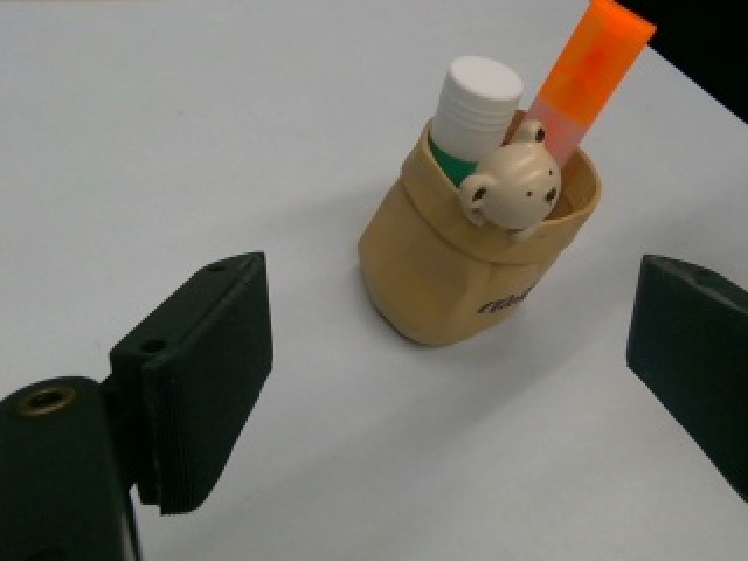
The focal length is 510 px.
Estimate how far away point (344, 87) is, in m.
0.321
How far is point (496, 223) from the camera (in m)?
0.159
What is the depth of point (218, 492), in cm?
16.7
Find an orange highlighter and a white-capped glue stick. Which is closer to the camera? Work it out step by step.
Orange highlighter: at (592, 71), depth ≈ 18.2 cm
White-capped glue stick: at (473, 106), depth ≈ 16.2 cm
Compare the depths: 16.2 < 18.2
Answer: white-capped glue stick
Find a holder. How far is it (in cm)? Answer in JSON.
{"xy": [449, 274], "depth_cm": 18.9}
